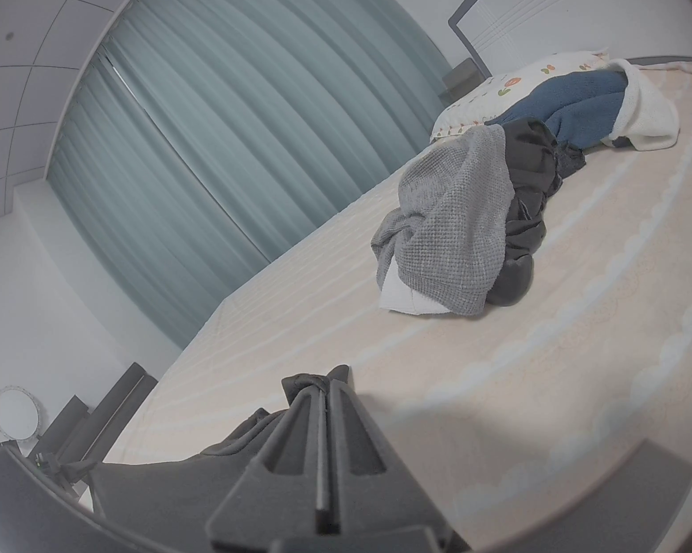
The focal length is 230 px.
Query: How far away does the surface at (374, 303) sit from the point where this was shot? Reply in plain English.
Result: Somewhere near 303 mm.
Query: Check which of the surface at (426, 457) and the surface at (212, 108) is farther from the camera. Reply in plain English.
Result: the surface at (212, 108)
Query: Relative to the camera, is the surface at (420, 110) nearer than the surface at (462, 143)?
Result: nope
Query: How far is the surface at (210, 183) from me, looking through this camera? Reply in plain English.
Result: It's about 1305 mm away.
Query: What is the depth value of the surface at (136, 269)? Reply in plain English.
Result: Maybe 1543 mm.
